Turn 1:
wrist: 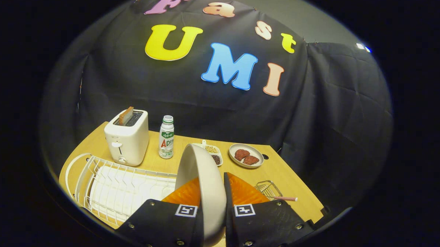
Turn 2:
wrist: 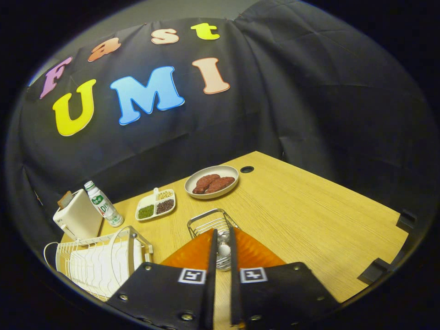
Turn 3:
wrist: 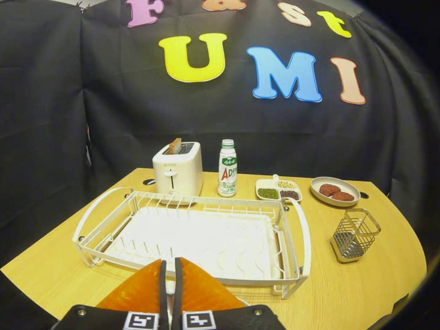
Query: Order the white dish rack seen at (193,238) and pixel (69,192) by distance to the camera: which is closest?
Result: the white dish rack seen at (193,238)
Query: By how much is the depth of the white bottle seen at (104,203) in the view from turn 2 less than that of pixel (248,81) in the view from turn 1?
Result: 16.8 in
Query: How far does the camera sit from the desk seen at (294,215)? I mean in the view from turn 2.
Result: 11.1 in
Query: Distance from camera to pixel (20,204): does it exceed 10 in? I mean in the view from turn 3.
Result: yes
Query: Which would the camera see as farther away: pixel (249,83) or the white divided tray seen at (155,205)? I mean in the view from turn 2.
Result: pixel (249,83)
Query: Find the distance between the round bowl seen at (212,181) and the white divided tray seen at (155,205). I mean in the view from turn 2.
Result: 8.4 in
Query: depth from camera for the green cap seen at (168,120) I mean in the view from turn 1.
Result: 15.3 in
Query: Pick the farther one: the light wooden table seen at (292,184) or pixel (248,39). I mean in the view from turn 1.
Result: pixel (248,39)
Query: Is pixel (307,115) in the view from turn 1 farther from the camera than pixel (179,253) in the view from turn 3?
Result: yes
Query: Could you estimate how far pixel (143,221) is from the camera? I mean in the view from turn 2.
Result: 15.7 in
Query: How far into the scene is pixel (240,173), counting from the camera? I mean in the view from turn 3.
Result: 36.8 in
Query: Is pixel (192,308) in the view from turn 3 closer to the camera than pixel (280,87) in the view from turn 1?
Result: yes
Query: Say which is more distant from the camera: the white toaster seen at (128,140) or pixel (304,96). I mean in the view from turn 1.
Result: pixel (304,96)
